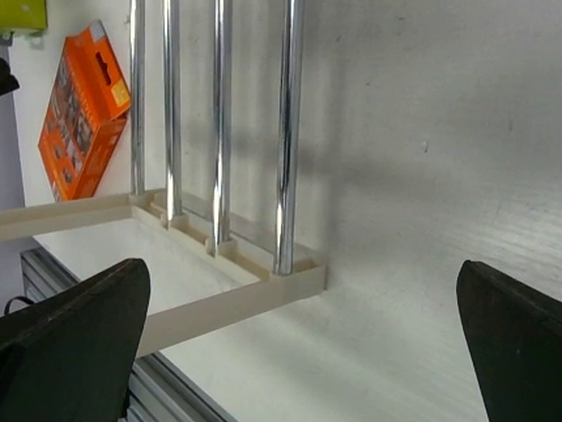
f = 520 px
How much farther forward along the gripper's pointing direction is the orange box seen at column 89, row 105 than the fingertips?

It's 26 centimeters.

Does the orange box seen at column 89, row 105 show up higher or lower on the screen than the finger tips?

In the picture, the orange box seen at column 89, row 105 appears higher than the finger tips.

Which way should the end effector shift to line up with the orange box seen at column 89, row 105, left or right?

That's left.

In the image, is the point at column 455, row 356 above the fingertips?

No.

